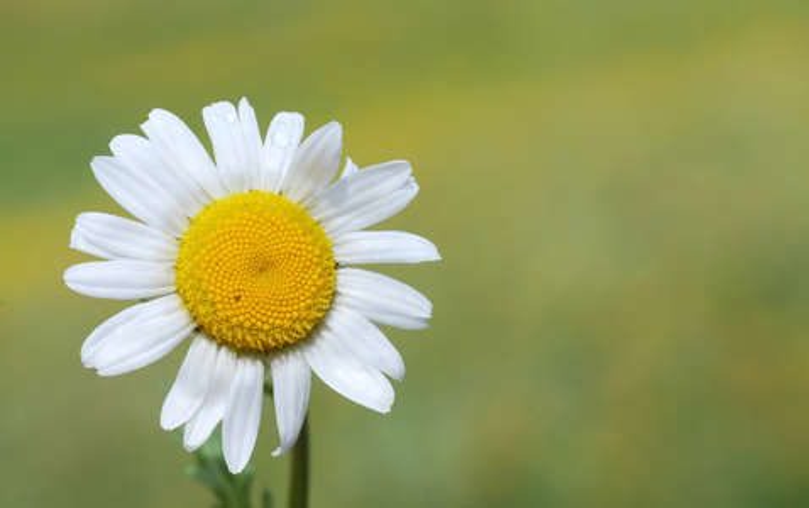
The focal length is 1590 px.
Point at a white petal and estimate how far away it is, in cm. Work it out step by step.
Location: (242, 414)
Endpoints: (234, 473), (253, 358)
Size in pixels = √((253 − 234)² + (473 − 358)²) = 117 px
Real size ≈ 1.2 cm
Distance = focal length × real size / size in pixels = 1590 × 1.2 / 117 = 16.3 cm
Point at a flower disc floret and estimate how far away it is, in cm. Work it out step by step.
Location: (256, 271)
Endpoints: (202, 210), (308, 334)
Size in pixels = √((308 − 202)² + (334 − 210)²) = 163 px
Real size ≈ 1.7 cm
Distance = focal length × real size / size in pixels = 1590 × 1.7 / 163 = 16.6 cm
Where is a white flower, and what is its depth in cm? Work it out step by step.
Location: (247, 270)
Endpoints: (92, 165), (403, 364)
Size in pixels = √((403 − 92)² + (364 − 165)²) = 369 px
Real size ≈ 3.9 cm
Distance = focal length × real size / size in pixels = 1590 × 3.9 / 369 = 16.8 cm
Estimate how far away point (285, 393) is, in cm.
16.7
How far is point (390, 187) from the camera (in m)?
0.169
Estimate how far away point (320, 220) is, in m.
0.170
